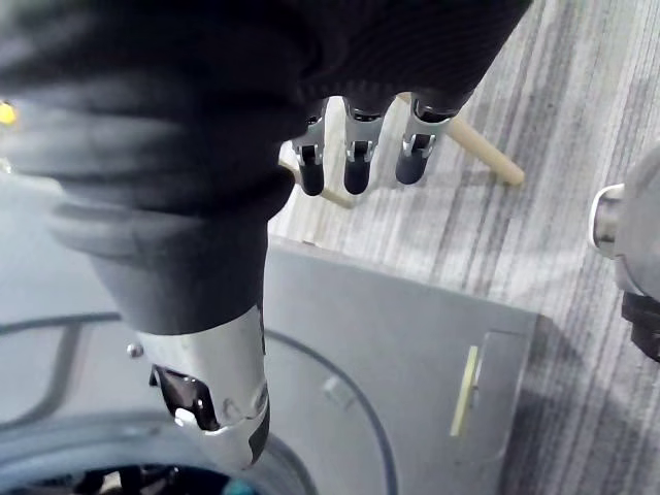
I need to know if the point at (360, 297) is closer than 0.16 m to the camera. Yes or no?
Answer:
No
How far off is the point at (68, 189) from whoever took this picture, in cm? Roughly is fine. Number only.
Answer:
5
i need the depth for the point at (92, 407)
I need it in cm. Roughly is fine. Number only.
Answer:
15
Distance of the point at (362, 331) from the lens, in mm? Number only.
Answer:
243
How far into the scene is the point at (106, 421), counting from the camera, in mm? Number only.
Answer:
156
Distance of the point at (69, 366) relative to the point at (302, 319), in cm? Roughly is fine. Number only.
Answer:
13
